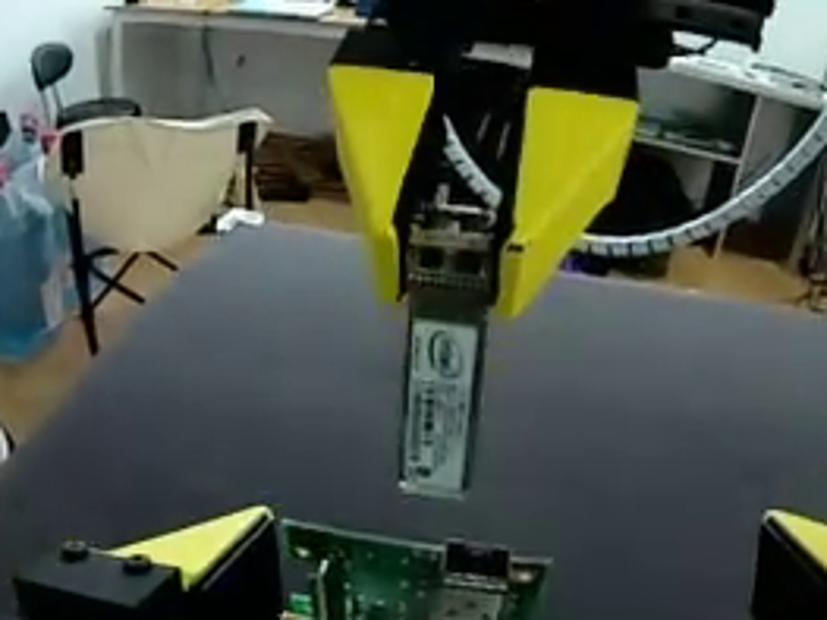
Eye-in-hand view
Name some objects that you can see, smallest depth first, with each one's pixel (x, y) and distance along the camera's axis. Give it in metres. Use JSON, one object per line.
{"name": "beige chair", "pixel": [133, 187], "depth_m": 1.176}
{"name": "black stool", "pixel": [51, 61], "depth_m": 1.755}

